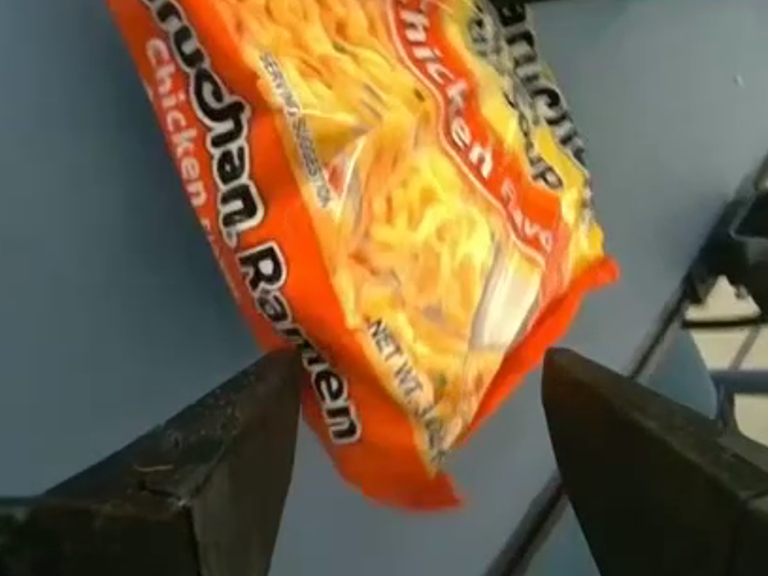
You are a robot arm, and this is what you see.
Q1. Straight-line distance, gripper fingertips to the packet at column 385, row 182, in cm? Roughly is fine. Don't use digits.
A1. three centimetres

